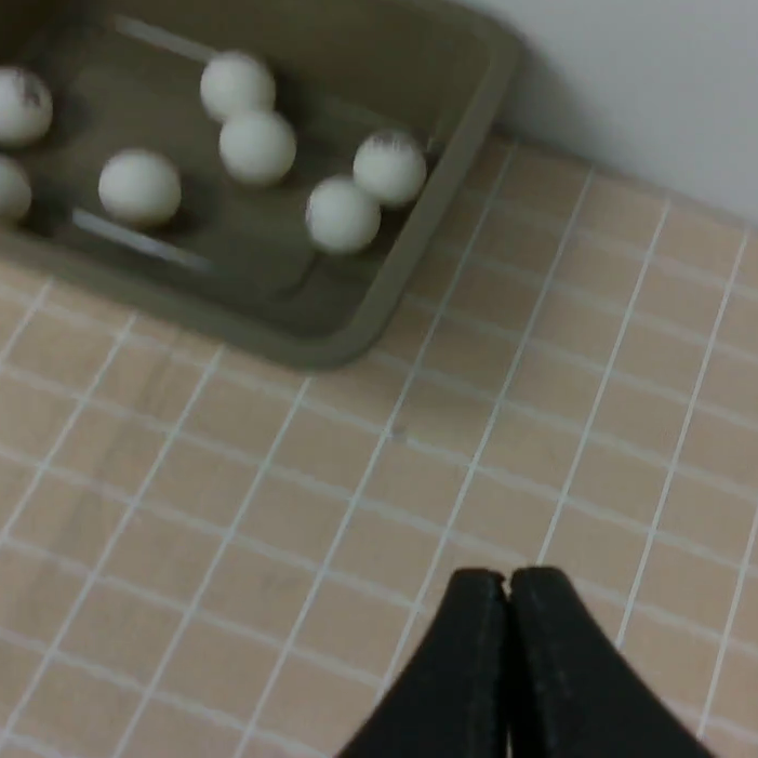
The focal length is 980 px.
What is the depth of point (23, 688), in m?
0.432
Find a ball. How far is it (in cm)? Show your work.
Pixel: (13, 102)
Endpoints: (11, 67), (11, 147)
Apparent size = 147 − 67 = 80 px
Physical size ≈ 4.1 cm
Depth = focal length × physical size ÷ apparent size = 980 × 4.1 ÷ 80 = 50.2 cm
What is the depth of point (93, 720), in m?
0.430
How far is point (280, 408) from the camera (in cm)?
49.5
